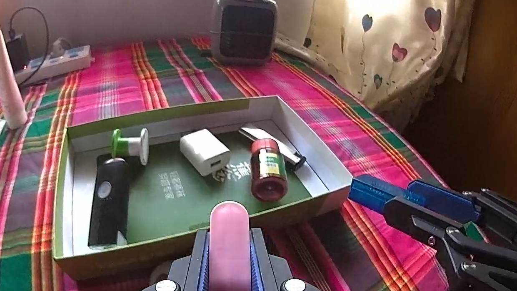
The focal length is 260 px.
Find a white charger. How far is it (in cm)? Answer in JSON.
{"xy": [202, 149], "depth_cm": 23.1}
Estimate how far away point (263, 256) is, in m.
0.096
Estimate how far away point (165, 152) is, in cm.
25.3
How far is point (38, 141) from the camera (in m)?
0.247
